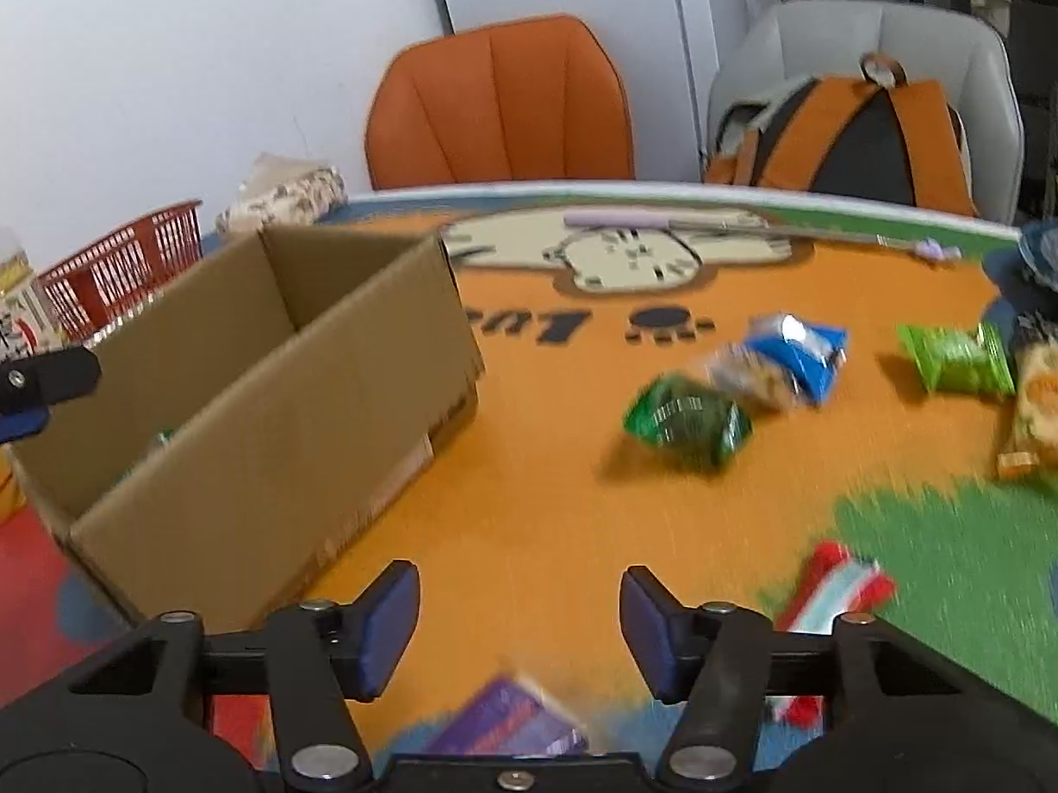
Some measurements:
Query: Would moving the red-and-white packet seen at [834, 591] a bit to the left, as the camera sees it, bring it sideways closer to the yellow-orange bar seen at [1045, 411]?
Result: no
Query: Is a left pan the correct fix for the yellow-orange bar seen at [1045, 411] being off-centre?
Result: no
Query: If the image were mistakenly rotated a full 360 degrees, which side of centre would the red-and-white packet seen at [834, 591] land on, right or left?
Result: right
Query: Suppose the camera faces due south. Is the light green packet seen at [955, 359] on the west or east side of the dark green packet seen at [687, 419]?
Result: west
Query: Would tapping the light green packet seen at [955, 359] from the right move it closer to the middle of the image?
Result: yes
Query: If you ran np.flipud on the photo, which side would the blue-and-white packet seen at [787, 359] appear on, left or right?
Result: right
